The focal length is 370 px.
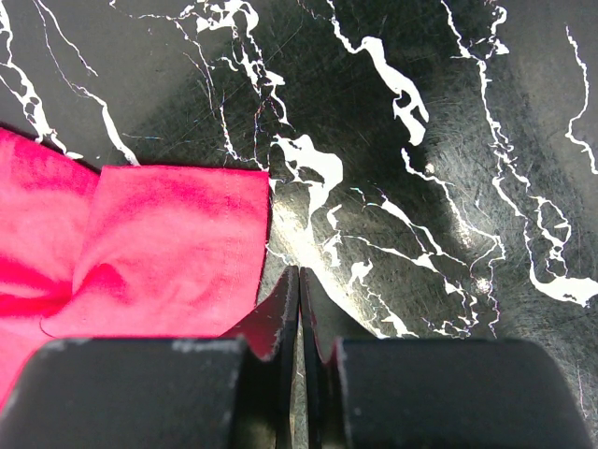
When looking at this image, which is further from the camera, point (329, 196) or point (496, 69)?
point (329, 196)

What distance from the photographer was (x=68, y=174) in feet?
0.721

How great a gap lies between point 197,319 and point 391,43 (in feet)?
0.619

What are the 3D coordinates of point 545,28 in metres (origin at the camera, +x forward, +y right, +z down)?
(0.143, 0.096, -0.079)

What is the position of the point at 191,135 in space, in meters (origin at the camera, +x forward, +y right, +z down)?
(0.195, -0.060, -0.050)

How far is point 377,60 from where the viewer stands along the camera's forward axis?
0.529 ft

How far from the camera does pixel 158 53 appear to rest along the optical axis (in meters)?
0.183

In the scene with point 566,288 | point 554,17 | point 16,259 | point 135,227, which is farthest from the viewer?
point 16,259

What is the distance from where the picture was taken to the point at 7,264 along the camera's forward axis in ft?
0.855

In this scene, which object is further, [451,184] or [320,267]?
[320,267]

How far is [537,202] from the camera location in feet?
0.546

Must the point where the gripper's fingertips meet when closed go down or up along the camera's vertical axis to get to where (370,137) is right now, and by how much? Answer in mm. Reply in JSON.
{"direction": "up", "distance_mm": 62}

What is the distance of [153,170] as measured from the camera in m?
0.205

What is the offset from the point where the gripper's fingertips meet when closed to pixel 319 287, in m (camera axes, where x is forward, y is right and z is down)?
(-0.028, 0.007, 0.000)

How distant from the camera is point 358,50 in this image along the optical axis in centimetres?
16.1

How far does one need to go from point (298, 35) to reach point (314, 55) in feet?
0.037

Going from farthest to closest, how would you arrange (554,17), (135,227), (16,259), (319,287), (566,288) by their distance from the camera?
(16,259), (135,227), (566,288), (554,17), (319,287)

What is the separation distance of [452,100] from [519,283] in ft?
0.318

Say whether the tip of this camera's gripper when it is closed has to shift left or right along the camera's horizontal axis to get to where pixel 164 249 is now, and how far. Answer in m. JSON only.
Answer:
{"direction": "left", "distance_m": 0.080}

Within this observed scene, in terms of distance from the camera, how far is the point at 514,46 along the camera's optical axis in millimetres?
148

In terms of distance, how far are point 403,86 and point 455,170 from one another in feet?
0.149

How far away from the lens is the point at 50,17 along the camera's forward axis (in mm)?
189

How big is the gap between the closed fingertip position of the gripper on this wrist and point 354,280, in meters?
0.063

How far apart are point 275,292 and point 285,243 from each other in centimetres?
9.0

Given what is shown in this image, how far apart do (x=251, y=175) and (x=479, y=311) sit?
14.0cm

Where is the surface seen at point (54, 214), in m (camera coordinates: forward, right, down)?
(0.235, -0.161, -0.009)
